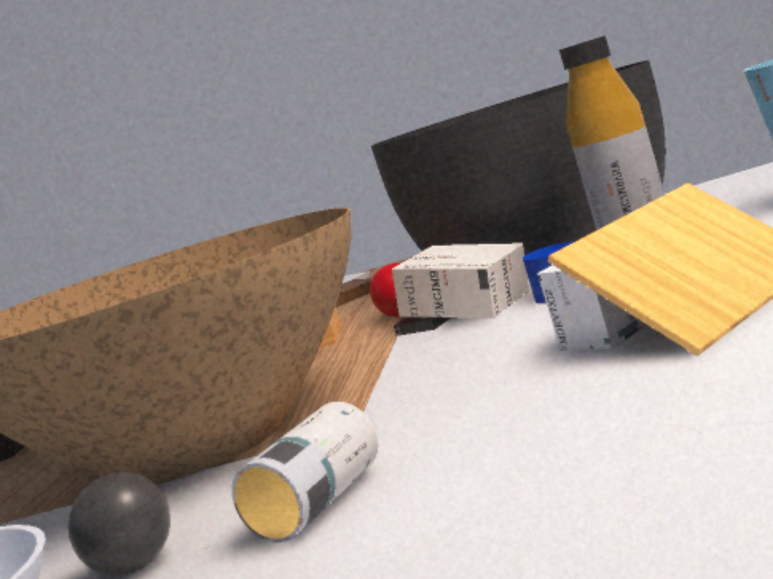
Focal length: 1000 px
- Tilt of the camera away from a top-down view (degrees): 81°
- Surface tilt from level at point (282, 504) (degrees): 90°
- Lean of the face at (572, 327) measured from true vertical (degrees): 0°
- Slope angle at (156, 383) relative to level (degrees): 57°
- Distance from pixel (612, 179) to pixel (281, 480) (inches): 12.6 in
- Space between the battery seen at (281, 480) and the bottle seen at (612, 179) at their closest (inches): 10.1 in
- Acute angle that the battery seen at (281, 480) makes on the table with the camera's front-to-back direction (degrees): 32°
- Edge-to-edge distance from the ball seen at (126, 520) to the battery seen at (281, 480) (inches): 1.2 in
